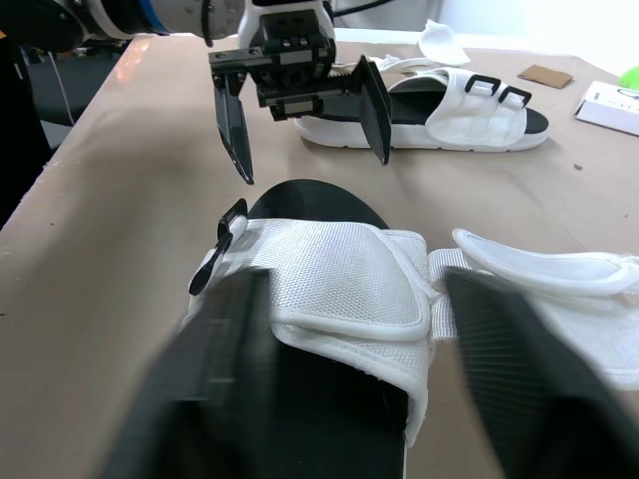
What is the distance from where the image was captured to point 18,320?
188mm

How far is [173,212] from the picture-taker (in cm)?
26.9

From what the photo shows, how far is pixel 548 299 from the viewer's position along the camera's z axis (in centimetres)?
16.2

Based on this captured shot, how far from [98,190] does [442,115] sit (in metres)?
0.286

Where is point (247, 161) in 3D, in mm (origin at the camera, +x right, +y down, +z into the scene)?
(-40, -44, 211)

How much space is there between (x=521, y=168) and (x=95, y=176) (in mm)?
364

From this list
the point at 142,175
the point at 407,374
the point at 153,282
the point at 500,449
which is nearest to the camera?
the point at 500,449

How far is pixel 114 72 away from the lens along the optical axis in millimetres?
461

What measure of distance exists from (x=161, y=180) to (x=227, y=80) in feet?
0.355

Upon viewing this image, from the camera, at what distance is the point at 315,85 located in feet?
0.825

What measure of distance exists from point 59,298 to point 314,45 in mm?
198

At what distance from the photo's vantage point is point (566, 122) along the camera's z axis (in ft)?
1.455

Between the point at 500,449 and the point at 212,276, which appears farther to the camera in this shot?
the point at 212,276

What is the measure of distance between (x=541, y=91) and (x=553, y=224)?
1.029 feet

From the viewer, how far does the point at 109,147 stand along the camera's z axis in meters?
0.332

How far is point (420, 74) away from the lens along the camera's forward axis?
0.353m

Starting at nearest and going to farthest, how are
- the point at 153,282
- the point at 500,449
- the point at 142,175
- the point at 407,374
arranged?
the point at 500,449 → the point at 407,374 → the point at 153,282 → the point at 142,175

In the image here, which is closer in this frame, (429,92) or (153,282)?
(153,282)

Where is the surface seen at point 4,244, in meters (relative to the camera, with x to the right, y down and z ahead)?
(-0.188, 0.002, 0.229)

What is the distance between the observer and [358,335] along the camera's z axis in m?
0.128

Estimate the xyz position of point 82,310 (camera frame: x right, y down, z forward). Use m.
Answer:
(-0.121, 0.035, 0.196)

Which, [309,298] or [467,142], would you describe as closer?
[309,298]
